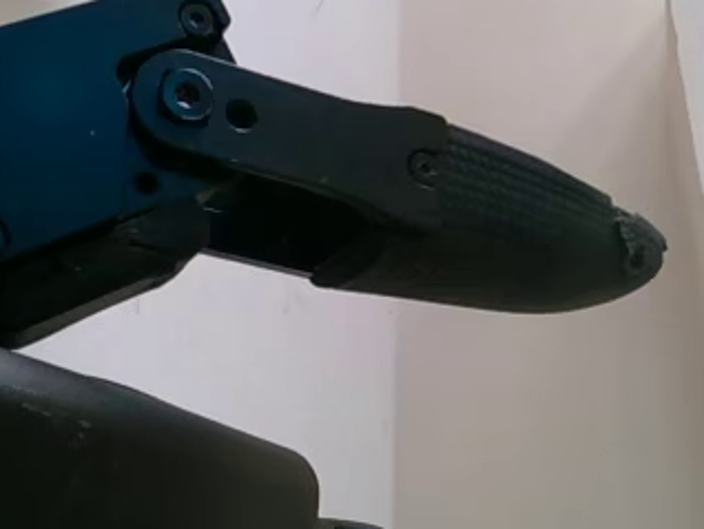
1. Say the depth of the surface at (91, 448).
70 millimetres
2. What distance is there between the surface at (91, 448) and the surface at (282, 423)?
379 millimetres
3. Would you say the surface at (647, 344) sits under 300 millimetres away from the camera?
No
4. Please tell me the depth of the surface at (417, 485) as seen from the camera.
630 millimetres
5. For the log: distance between the surface at (450, 423) and the surface at (417, 485)?
50 millimetres
